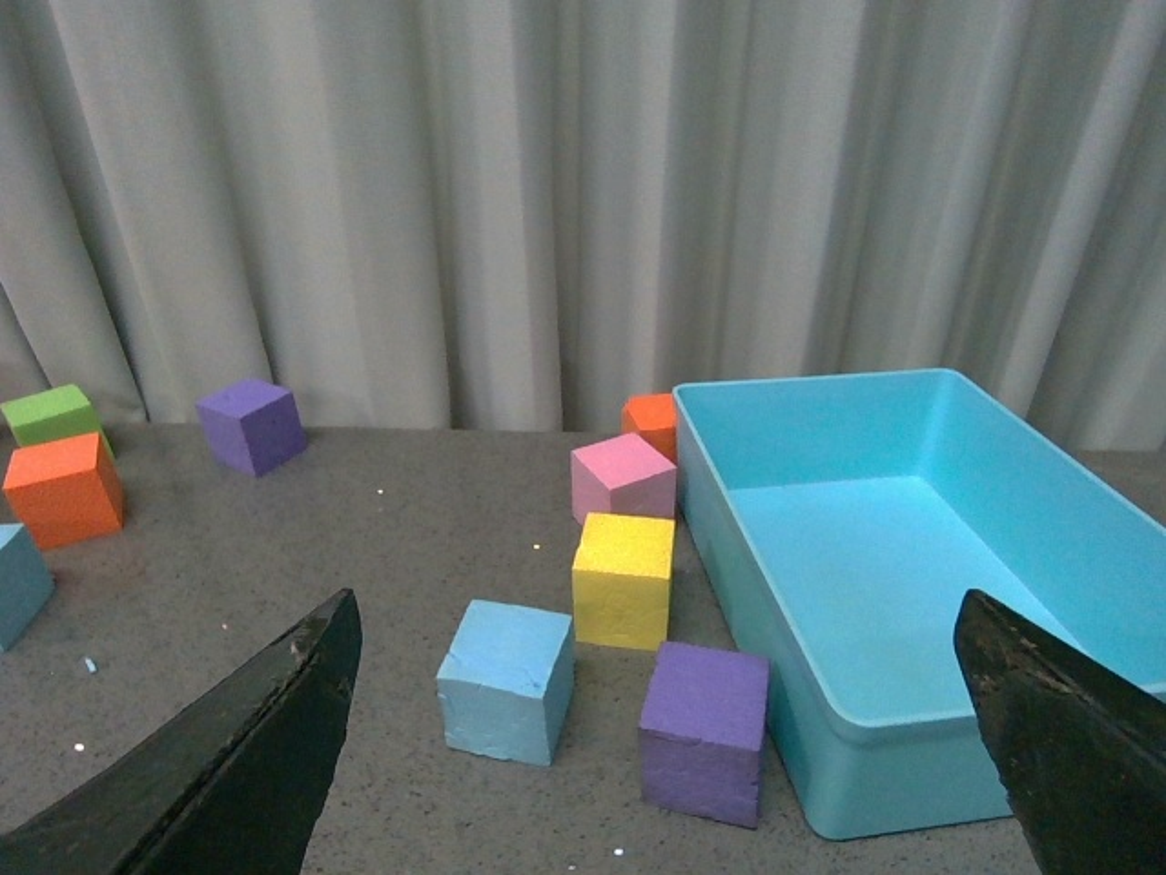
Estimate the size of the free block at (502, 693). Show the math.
Real size ≈ 8.3 cm
Endpoints: (490, 755), (520, 605)
Size in the image = √((520 - 490)² + (755 - 605)²) = 153 px
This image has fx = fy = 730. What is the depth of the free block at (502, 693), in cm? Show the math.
Depth = focal length × real size / size in the image = 730 × 8.3 / 153 = 39.6 cm
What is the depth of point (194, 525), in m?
0.593
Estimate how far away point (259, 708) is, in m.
0.074
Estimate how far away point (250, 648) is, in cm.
47.4
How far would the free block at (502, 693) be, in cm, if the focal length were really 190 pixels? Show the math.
Depth = focal length × real size / size in the image = 190 × 8.3 / 153 = 10.3 cm
